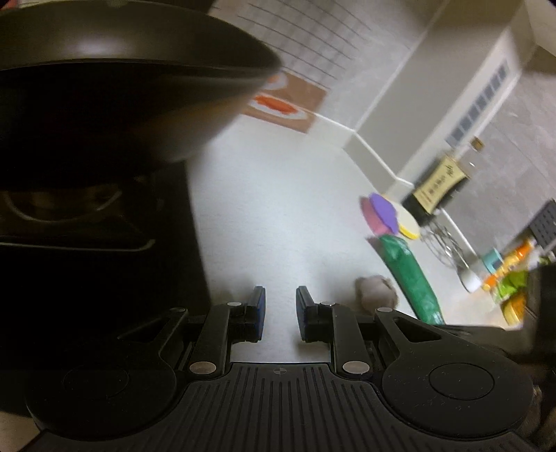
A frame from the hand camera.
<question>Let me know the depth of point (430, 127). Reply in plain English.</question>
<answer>The camera is 49.0 cm from point (430, 127).</answer>
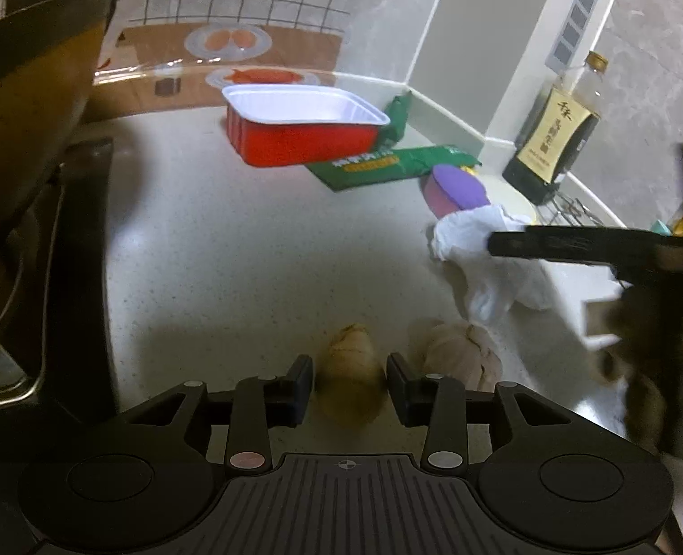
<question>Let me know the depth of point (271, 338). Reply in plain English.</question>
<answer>The camera is 19.4 cm from point (271, 338).</answer>
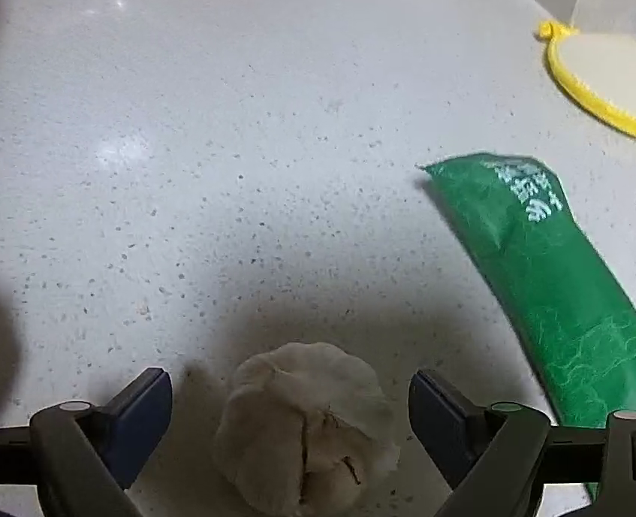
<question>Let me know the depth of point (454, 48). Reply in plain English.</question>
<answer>The camera is 32.9 cm from point (454, 48).</answer>
